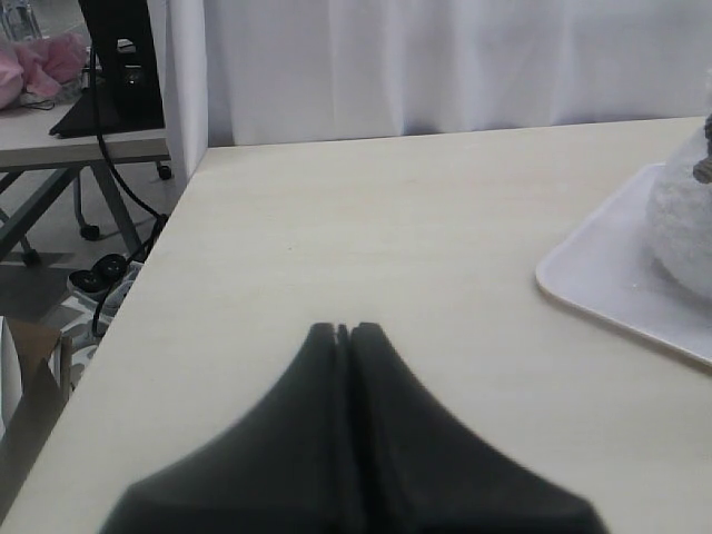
Say the depth of the spot at pixel 149,302. Measure in metres. A rough figure will do. Answer: 0.45
How much extra distance from the camera does the spot at pixel 277,97 have compared with the spot at pixel 609,283? Measure in metres. A rough figure will do. Answer: 0.26
How far into the scene is the spot at pixel 346,235, counting from the camera? Measure in metres. A rough figure will do. Answer: 0.51
How much distance separates the camera from the spot at pixel 425,312? Measure in metres. A rough figure will do. Answer: 0.41
I need to know: is the spot at pixel 570,418 over 0.2 metres from the camera? Answer: Yes.
Quick one: depth of the spot at pixel 609,32? Measure in metres. A rough figure will do. Answer: 0.61
